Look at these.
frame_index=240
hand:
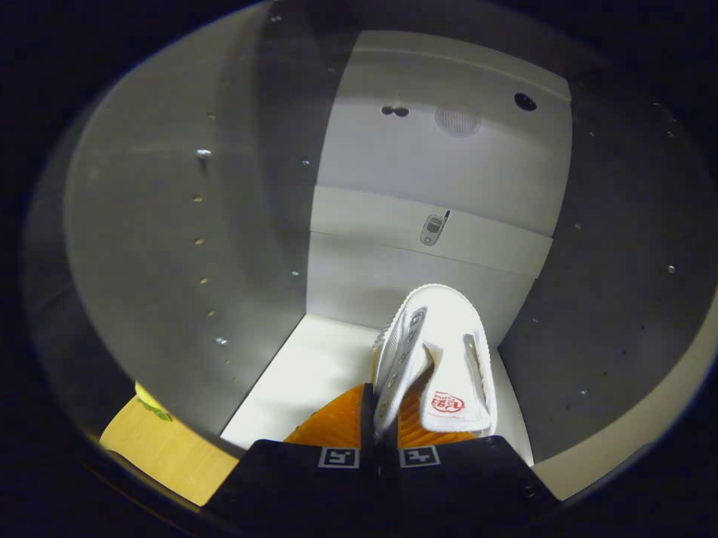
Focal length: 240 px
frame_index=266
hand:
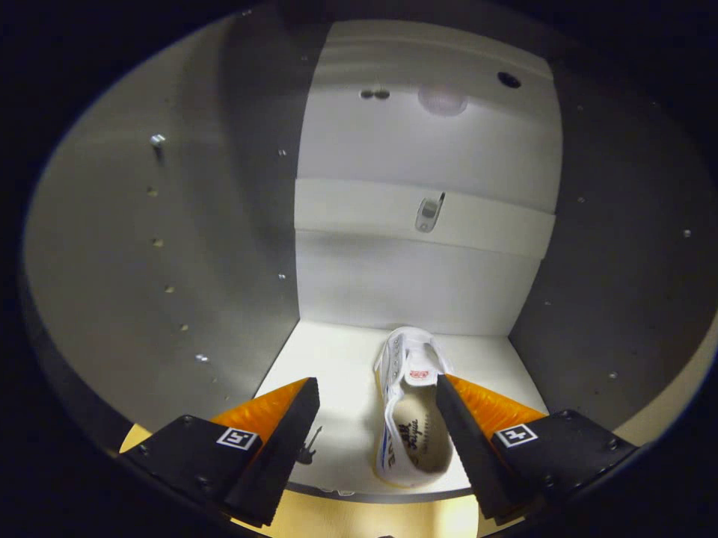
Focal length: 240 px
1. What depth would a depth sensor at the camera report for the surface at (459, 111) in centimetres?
Approximately 22.3 centimetres
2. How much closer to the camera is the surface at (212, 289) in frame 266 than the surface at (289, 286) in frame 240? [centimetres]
15.6 centimetres
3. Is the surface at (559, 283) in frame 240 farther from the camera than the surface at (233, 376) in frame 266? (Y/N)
Y
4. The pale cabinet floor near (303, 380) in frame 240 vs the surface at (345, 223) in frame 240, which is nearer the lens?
The pale cabinet floor near (303, 380) in frame 240
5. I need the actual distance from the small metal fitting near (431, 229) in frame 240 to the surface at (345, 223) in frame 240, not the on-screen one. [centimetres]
Approximately 11.6 centimetres
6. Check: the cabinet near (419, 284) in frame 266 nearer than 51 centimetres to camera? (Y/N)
Y
